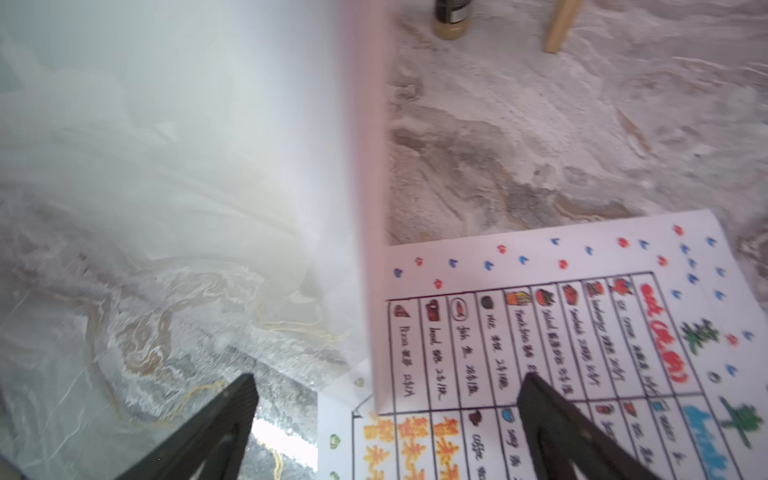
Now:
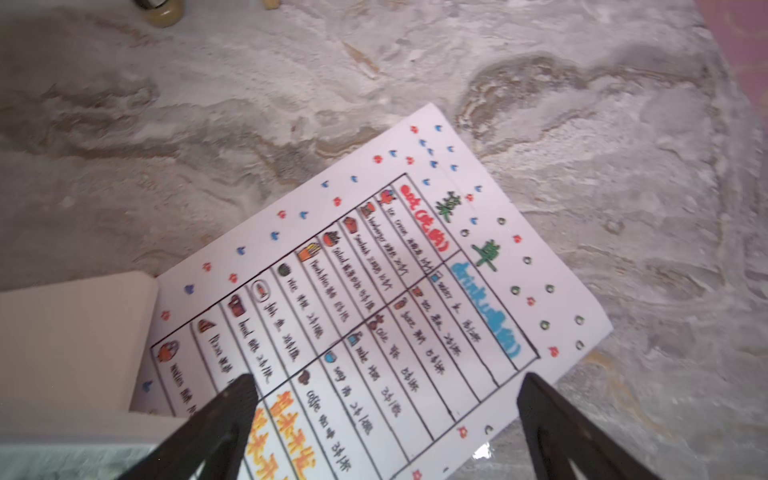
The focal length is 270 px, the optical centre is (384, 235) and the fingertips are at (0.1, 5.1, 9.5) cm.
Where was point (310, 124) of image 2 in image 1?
[555, 175]
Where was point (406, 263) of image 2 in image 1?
[624, 369]
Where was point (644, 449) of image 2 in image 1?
out of view
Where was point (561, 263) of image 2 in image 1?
out of view
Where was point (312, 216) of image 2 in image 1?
[531, 265]
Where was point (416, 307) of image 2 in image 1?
[623, 424]
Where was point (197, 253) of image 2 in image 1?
[414, 244]
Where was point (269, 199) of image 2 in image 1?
[492, 229]
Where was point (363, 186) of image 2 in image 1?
[596, 262]
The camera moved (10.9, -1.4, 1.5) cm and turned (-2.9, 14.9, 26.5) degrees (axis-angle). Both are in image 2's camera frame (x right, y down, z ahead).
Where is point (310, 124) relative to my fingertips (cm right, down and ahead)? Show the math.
In image 1: (555, 175)
Lens distortion: small
Without the rotation = (555, 175) rotated by (2.9, -14.9, -26.5) degrees = (431, 118)
Shift in x = 431 − 310 = 121 px
Pixels from centre = 431 − 384 = 47 px
Depth = (focal length × move right − pixels from centre × move ahead) / shift = (270 × 10.9 − 47 × 1.5) / 121 = (2943 − 70.5) / 121 = 2872.5 / 121 = 23.7 cm
Right of the camera ≈ -6.5 cm
Down from the camera ≈ -9.1 cm
From the fingertips = (right, down, depth) − fingertips = (-6.5, -9.1, 23.7) − (0.1, 5.1, 9.5) = (-6.6, -14.2, 14.2) cm
Between the fingers? no
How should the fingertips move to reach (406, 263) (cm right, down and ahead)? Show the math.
In image 1: (624, 369)
Lens distortion: small
Without the rotation = (624, 369) rotated by (2.9, -14.9, -26.5) degrees = (543, 247)
Shift in x = 543 − 406 = 137 px
Pixels from centre = 543 − 384 = 159 px
Depth = (focal length × move right − pixels from centre × move ahead) / shift = (270 × 10.9 − 159 × 1.5) / 137 = (2943 − 238.5) / 137 = 2704.5 / 137 = 19.7 cm
Right of the camera = (x − centre x) × depth / focal length = (406 − 384) × 19.7 / 270 = 1.6 cm
Down from the camera = (y − centre y) × depth / focal length = (263 − 235) × 19.7 / 270 = 2.0 cm
From the fingertips = (right, down, depth) − fingertips = (1.6, 2.0, 19.7) − (0.1, 5.1, 9.5) = (1.5, -3.1, 10.2) cm
Between the fingers? no
